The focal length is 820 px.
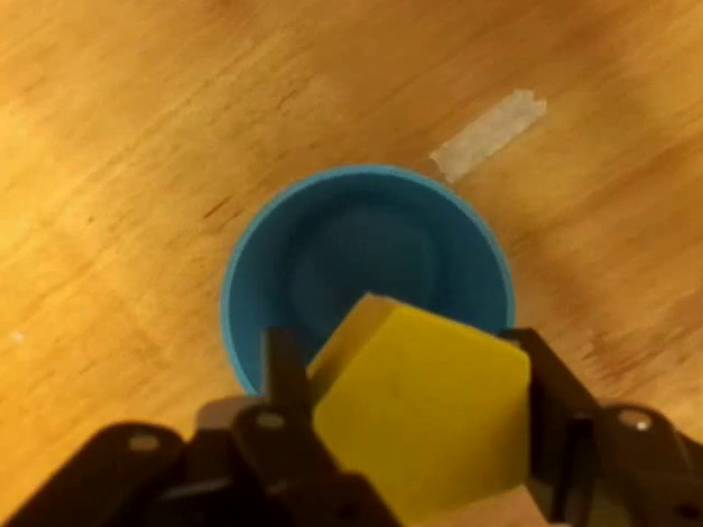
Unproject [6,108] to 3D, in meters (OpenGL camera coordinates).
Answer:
(-0.136, 0.061, -0.316)

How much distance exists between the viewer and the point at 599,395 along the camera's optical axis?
32.2cm

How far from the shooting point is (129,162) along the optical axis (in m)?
0.317

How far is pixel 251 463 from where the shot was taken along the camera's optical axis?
0.111 m

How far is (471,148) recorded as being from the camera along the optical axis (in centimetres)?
31.4

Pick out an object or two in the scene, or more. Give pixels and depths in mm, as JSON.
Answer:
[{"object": "pale strip", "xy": [490, 135], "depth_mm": 313}, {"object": "cube", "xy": [428, 412], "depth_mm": 149}]

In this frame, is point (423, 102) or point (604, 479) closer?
point (604, 479)

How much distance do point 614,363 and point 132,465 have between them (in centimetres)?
24.8

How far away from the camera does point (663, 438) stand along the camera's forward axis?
12.5cm

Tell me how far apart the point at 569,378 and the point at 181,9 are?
0.741 ft

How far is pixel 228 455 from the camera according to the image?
0.399 feet

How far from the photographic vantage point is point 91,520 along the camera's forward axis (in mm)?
95

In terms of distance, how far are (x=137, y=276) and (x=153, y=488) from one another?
0.226m

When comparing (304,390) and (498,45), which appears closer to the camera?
(304,390)

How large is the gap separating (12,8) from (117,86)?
50 millimetres

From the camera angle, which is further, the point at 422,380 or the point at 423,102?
the point at 423,102

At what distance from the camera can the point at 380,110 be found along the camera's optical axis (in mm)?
314

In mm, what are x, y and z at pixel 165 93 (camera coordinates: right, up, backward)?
(-72, 65, -315)
